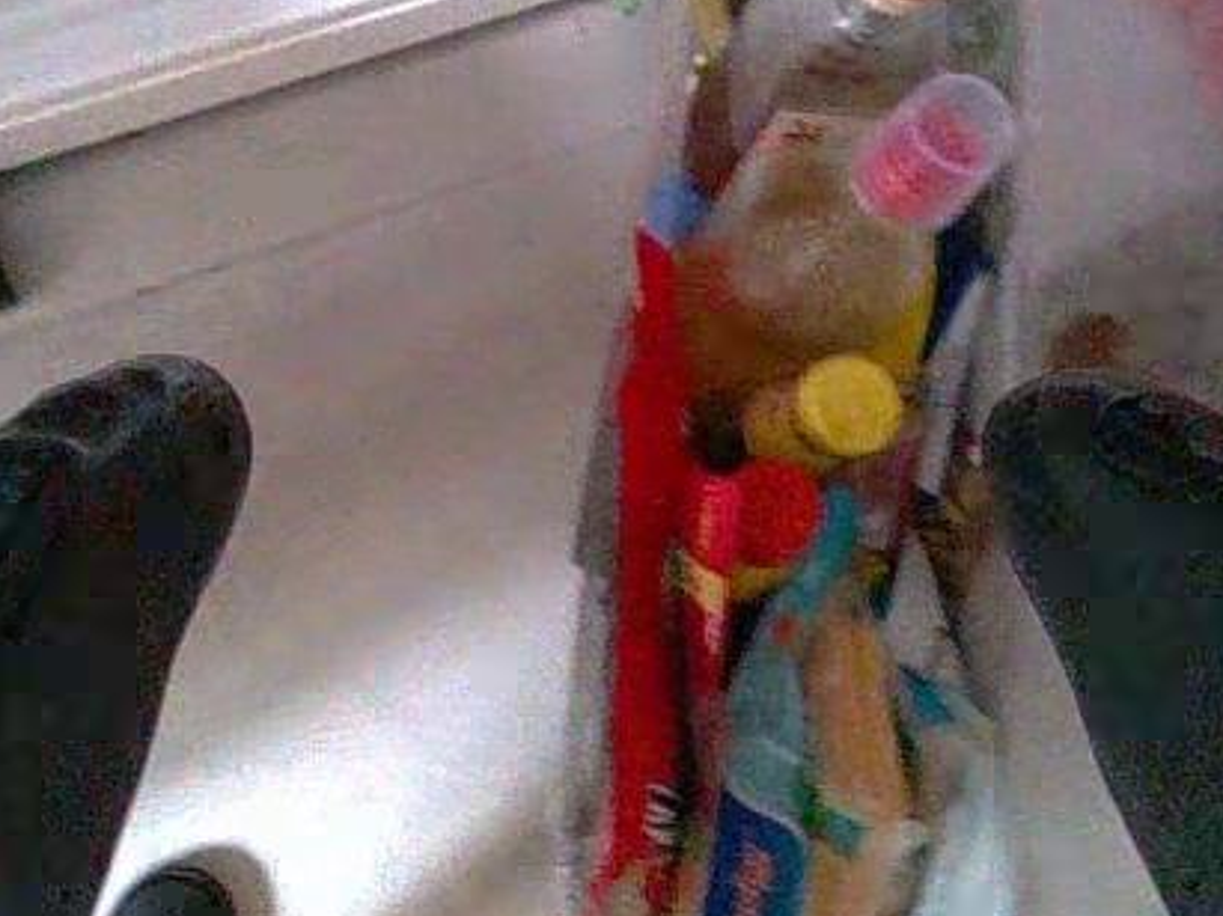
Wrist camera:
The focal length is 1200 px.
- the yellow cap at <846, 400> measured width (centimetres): 3
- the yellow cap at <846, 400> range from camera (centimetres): 33
